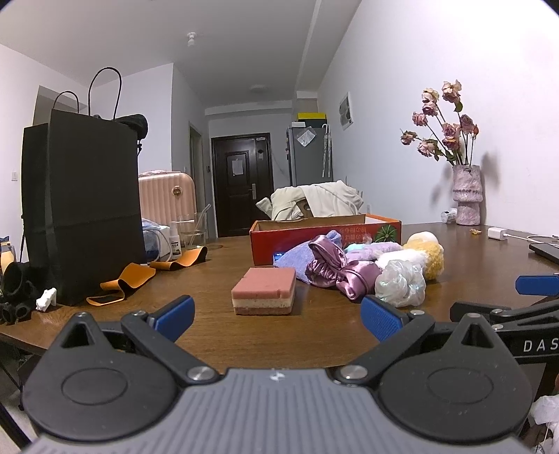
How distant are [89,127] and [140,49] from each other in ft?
9.46

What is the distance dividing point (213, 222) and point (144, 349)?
4.99 meters

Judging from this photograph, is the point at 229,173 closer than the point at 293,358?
No

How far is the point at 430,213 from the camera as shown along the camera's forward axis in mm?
1258

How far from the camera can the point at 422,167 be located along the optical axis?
1289mm

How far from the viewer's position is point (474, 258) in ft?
1.39

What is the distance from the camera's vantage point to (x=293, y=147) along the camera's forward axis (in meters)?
3.29

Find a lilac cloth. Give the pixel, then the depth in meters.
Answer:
(297, 257), 0.439 meters

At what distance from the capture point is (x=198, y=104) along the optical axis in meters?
3.95

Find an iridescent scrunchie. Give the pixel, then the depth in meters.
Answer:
(402, 283), 0.275 meters

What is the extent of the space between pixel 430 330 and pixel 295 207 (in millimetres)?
1410

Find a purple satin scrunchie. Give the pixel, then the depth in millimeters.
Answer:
[334, 271], 364 millimeters

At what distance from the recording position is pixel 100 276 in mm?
388

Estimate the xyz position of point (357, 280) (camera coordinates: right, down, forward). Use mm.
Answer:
(99, 59, 314)

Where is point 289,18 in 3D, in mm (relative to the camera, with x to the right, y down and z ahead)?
(108, -2183, 1982)

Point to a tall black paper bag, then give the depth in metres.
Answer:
(84, 206), 0.356 metres

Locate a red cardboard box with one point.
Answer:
(325, 231)

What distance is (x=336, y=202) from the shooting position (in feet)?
4.77

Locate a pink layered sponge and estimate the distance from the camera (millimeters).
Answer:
(264,295), 296 millimeters

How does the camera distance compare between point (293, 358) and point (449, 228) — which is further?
point (449, 228)

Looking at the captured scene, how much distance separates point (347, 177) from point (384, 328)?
282.0cm

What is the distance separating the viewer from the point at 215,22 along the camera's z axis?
6.416 feet

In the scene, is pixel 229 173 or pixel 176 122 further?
pixel 229 173
